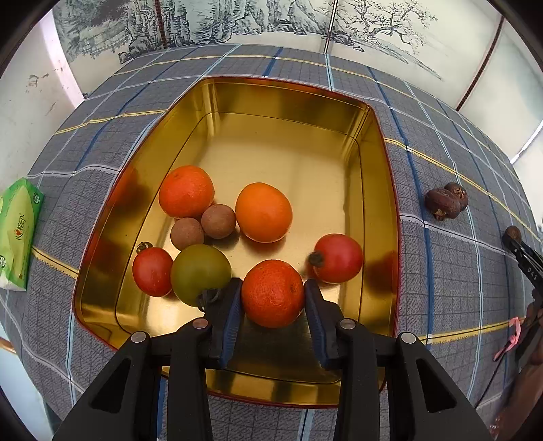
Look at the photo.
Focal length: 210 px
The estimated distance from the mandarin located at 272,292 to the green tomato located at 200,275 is 3.9 cm.
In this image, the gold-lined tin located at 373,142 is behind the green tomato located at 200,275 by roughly 5.2 cm.
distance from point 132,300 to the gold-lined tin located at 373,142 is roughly 23.1 cm
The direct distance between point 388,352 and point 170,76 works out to 44.0 cm.
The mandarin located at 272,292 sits 9.8 cm from the camera.
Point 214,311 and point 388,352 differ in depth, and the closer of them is point 388,352.
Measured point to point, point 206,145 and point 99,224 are 12.6 cm apart.
